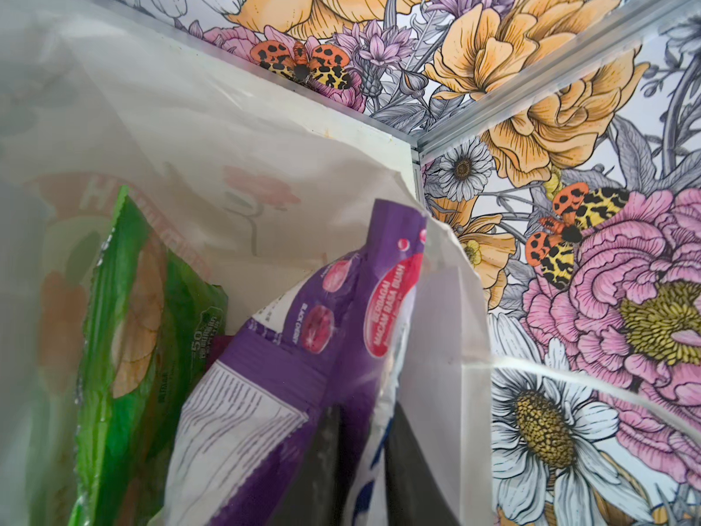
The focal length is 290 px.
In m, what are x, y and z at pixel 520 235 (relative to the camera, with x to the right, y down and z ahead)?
(0.296, -0.046, 0.496)

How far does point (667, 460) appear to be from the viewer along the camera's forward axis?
0.352 meters

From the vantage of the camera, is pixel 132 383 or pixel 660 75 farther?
pixel 660 75

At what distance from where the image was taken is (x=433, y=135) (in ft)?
2.012

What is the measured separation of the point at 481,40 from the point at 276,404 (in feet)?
1.659

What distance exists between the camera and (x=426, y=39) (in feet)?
1.311

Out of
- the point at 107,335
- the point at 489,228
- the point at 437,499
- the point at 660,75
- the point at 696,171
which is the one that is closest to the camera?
the point at 437,499

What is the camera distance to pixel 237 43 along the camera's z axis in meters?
0.393

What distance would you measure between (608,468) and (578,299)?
8.49 inches

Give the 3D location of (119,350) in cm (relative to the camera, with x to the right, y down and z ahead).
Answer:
(-10.1, 3.6, 13.5)

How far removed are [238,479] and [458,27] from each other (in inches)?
19.64

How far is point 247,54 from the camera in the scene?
410mm

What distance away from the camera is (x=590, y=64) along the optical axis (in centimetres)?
41.1

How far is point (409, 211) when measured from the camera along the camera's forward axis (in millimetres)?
90

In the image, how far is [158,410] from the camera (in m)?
0.165

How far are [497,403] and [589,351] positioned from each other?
0.582 feet
